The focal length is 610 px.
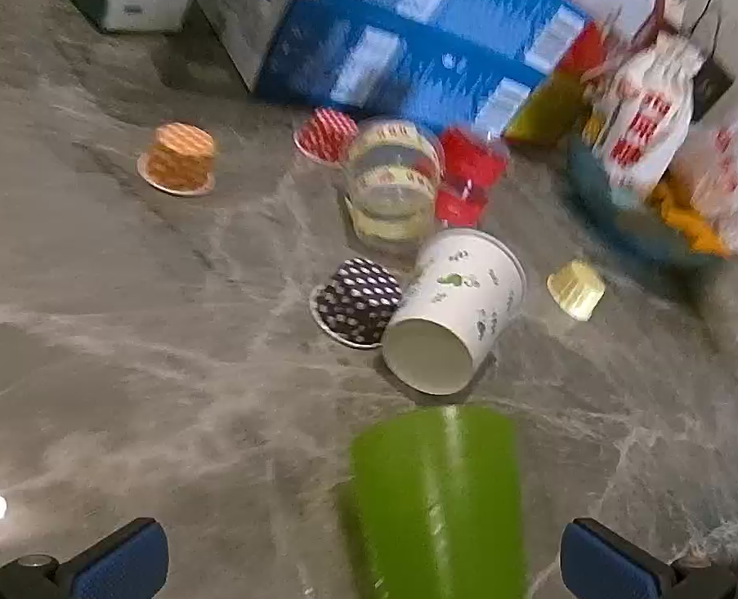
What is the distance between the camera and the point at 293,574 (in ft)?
0.763

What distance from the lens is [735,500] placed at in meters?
0.449

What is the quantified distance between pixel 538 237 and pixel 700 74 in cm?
66.0

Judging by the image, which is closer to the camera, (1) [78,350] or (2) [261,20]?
(1) [78,350]

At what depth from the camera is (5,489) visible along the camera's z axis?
0.197 m

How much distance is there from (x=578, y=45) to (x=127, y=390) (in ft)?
2.198

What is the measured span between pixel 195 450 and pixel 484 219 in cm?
38.4

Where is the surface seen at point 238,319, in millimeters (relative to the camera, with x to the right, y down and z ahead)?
(-70, 10, 323)

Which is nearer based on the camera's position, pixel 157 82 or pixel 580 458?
pixel 580 458

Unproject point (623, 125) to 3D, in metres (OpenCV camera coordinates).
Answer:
(0.280, -0.201, 0.619)

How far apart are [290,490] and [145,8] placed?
18.75 inches

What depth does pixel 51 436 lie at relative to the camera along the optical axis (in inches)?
8.81

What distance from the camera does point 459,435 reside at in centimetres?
22.9

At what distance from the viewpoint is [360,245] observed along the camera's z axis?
16.86 inches

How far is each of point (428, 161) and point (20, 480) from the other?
333 mm

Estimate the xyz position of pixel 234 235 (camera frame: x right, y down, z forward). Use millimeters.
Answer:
(-82, -41, 371)

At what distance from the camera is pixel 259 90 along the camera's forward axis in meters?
0.524

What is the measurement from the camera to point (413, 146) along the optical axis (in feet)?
1.393

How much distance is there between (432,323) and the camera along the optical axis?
31.5 centimetres

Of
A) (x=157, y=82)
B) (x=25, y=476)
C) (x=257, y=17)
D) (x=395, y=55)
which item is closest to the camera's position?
(x=25, y=476)

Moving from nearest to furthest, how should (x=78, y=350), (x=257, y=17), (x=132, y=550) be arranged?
(x=132, y=550) < (x=78, y=350) < (x=257, y=17)

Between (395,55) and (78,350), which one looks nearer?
(78,350)

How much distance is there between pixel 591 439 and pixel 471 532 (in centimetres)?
21.9
